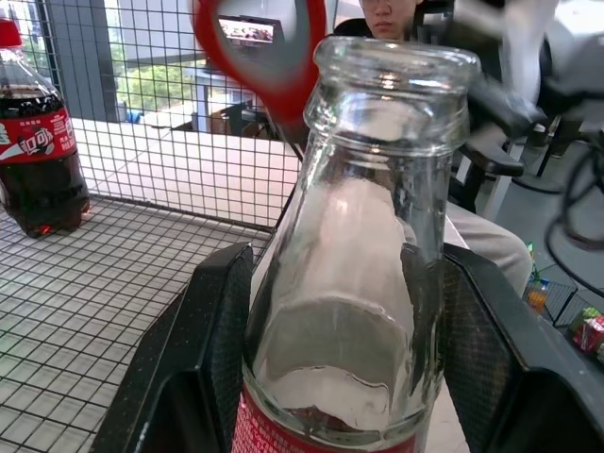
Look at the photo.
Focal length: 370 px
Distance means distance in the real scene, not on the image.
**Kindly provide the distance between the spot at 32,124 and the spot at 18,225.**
Roughly 10.6 centimetres.

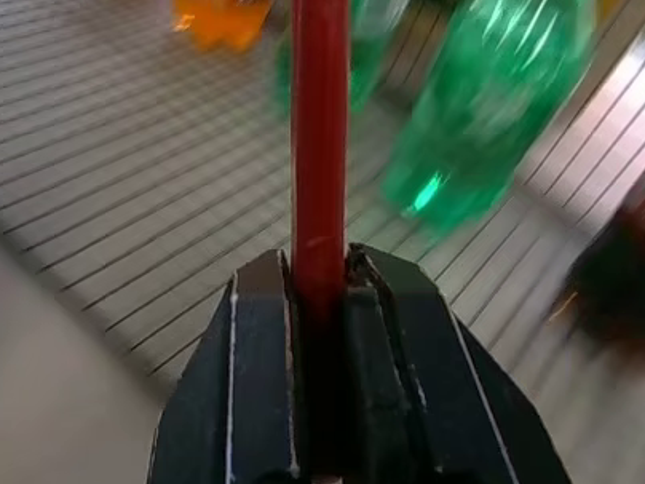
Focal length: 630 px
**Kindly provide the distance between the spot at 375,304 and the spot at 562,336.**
Roughly 27.1 centimetres.

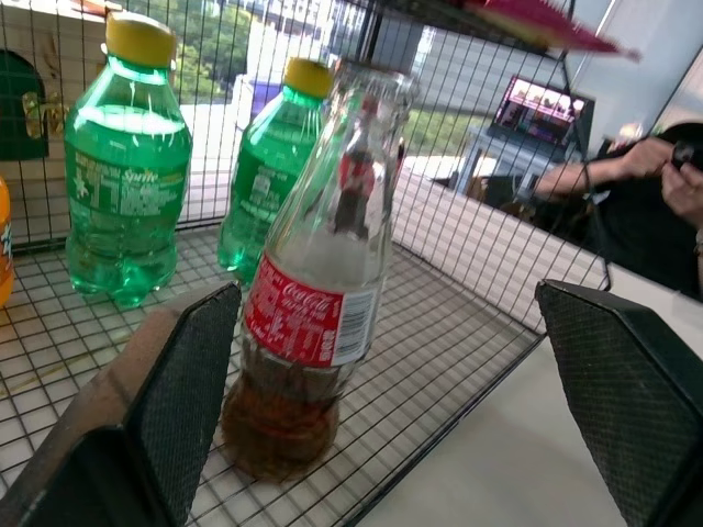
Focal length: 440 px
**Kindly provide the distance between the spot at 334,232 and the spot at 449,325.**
Roughly 22.3 centimetres.

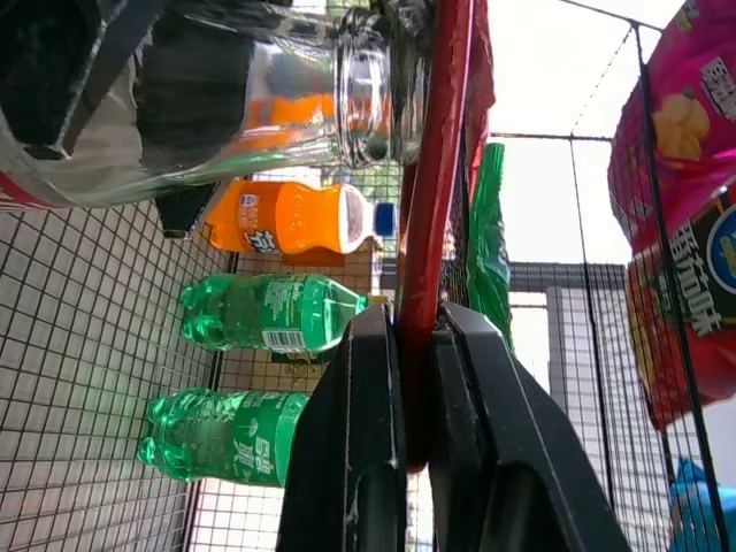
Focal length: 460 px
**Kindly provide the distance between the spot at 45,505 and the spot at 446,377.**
Roughly 24.8 centimetres.

